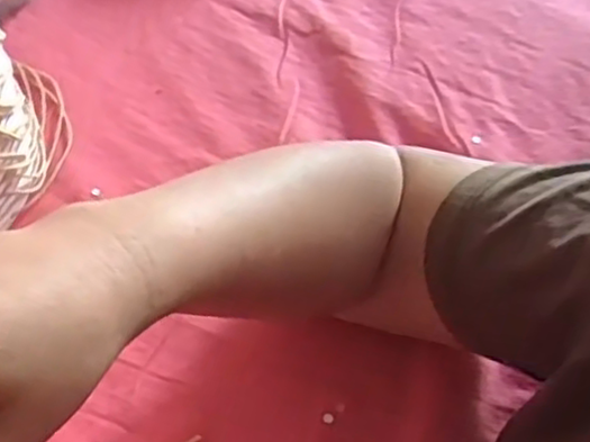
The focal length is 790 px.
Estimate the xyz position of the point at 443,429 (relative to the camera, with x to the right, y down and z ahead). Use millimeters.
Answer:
(73, 104, 392)

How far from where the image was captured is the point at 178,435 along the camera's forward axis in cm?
38.0

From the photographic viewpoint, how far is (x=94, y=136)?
496 millimetres

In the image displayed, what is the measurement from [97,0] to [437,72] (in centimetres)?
24.4

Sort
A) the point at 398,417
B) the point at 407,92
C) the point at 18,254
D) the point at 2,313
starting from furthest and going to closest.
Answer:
the point at 407,92
the point at 398,417
the point at 18,254
the point at 2,313

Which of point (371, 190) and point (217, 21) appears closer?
point (371, 190)

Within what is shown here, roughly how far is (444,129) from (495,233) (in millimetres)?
182

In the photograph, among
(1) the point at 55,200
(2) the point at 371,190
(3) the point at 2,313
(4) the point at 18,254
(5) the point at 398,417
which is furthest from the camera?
(1) the point at 55,200

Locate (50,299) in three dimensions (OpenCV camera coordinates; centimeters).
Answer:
(-6.6, 2.1, 20.5)

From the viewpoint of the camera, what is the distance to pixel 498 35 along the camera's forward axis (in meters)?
0.562

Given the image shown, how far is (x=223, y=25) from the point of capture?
1.826ft

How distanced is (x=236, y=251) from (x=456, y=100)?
284mm

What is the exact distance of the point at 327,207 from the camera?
33.2 cm

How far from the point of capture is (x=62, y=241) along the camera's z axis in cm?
23.1

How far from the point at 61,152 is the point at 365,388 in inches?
9.34

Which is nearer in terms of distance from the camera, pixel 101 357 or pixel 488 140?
pixel 101 357

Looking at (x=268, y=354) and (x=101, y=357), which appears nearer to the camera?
(x=101, y=357)

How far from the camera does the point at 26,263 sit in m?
0.213

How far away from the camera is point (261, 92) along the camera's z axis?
52.2 centimetres

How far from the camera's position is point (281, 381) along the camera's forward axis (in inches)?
15.74

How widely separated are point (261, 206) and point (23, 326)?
12.5cm

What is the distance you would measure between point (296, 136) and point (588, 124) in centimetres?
18.3

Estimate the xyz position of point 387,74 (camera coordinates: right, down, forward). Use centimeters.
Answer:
(5.8, -9.3, 53.1)
